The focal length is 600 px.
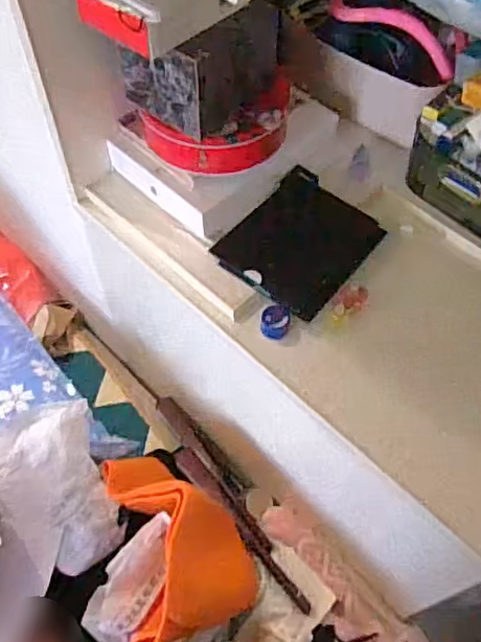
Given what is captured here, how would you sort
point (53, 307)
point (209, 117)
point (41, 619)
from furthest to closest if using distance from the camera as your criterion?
point (53, 307) → point (41, 619) → point (209, 117)

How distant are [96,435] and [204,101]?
61.4 cm

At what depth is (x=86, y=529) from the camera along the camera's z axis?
0.916m

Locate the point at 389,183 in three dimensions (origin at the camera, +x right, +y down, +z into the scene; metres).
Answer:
(0.216, -0.200, 0.837)

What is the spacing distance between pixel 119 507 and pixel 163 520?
10.0 cm

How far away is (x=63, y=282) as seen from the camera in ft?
4.244

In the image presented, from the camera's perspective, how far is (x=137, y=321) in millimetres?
1103

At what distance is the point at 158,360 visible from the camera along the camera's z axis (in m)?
1.107

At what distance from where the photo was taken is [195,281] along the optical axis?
756 mm

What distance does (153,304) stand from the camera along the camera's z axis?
1.090m

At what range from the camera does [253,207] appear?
78.9cm

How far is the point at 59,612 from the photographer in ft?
2.938

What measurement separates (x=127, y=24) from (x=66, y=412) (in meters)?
0.580

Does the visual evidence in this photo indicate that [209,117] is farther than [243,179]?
No

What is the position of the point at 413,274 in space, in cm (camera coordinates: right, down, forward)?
(23.0, -6.3, 77.5)

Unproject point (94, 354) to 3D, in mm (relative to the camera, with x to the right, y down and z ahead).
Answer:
(-293, 65, 1232)

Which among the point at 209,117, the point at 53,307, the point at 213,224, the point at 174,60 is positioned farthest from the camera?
the point at 53,307

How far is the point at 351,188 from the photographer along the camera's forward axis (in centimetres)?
83.3

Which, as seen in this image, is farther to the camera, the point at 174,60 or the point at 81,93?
the point at 81,93

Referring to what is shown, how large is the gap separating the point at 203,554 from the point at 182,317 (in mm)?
390

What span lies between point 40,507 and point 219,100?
0.626m

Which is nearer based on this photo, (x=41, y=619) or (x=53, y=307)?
(x=41, y=619)

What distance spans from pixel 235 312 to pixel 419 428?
0.845 ft
